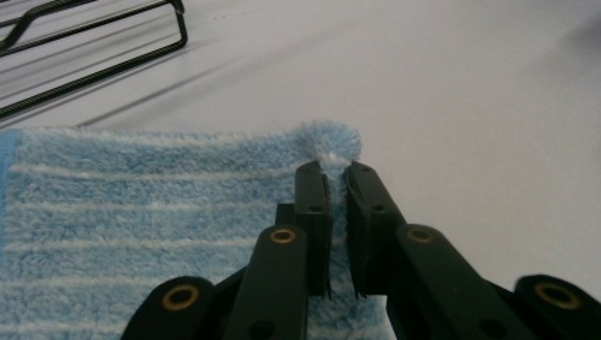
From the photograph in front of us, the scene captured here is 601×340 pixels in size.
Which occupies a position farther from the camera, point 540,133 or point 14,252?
point 540,133

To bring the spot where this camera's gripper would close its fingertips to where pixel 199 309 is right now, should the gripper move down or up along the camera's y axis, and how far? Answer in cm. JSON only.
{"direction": "down", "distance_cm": 1.7}

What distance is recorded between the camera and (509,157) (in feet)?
0.603

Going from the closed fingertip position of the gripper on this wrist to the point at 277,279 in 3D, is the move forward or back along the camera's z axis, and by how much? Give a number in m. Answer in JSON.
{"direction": "back", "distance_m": 0.057}

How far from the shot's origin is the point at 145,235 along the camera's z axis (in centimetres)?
10.8

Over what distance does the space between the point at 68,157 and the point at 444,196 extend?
17.3cm

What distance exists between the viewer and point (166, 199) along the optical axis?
0.115 metres

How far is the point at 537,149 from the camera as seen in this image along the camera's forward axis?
18.9cm

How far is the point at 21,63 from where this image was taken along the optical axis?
0.177m

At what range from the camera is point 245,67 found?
0.636ft

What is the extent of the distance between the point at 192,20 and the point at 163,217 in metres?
0.155

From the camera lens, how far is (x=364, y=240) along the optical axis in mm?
73

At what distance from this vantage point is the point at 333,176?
0.321 feet

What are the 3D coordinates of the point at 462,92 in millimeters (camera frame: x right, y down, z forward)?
(108, -52, 204)

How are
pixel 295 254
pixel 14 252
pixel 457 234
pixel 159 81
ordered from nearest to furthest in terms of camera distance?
pixel 295 254, pixel 14 252, pixel 457 234, pixel 159 81

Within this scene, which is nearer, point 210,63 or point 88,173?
point 88,173

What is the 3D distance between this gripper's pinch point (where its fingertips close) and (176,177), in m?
0.057

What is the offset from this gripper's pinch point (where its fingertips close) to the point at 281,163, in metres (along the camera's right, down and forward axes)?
(-0.017, -0.010, 0.004)

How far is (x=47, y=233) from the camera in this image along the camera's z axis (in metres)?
0.101

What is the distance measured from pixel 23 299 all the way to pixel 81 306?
0.64 inches

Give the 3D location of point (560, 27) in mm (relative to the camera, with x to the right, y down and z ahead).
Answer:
(212, -117, 250)

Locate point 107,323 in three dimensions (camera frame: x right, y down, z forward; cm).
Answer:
(-6.1, 4.8, 9.6)

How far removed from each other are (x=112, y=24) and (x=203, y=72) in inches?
2.86

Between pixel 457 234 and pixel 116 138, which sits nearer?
pixel 116 138

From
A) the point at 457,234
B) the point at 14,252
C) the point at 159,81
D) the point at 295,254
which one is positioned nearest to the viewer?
the point at 295,254

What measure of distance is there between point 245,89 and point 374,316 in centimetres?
14.4

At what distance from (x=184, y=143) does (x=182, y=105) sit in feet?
0.219
